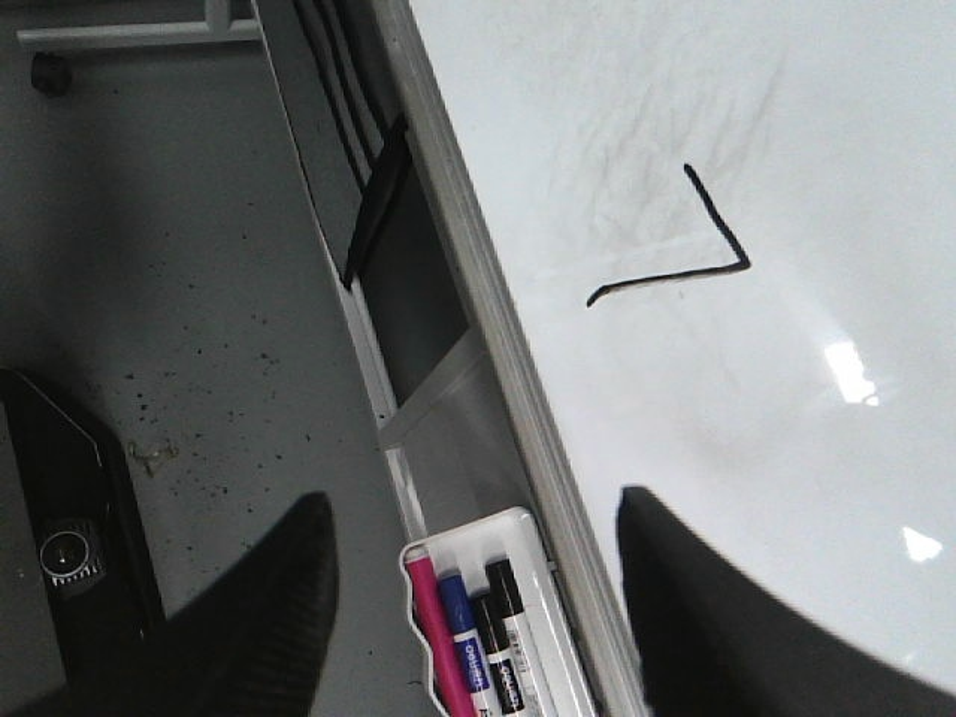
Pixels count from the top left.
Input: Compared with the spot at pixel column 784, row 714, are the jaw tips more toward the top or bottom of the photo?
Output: top
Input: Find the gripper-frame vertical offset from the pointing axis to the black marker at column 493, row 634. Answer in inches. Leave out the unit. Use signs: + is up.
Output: -9.3
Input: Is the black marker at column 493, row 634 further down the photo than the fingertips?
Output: yes
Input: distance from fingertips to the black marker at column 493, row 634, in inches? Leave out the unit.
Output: 13.2
